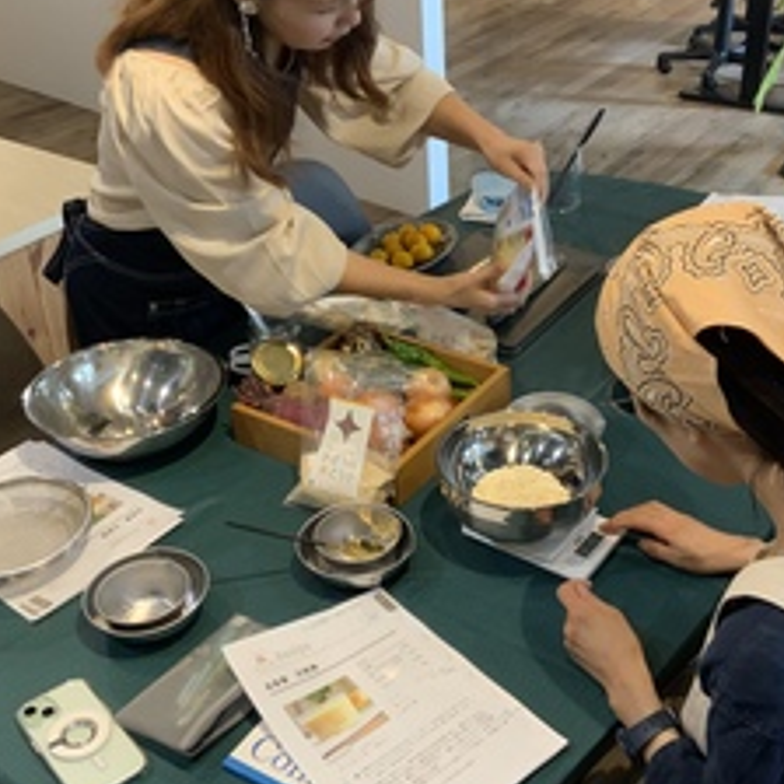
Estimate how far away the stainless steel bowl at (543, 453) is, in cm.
137.0
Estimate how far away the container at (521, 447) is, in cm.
137.0
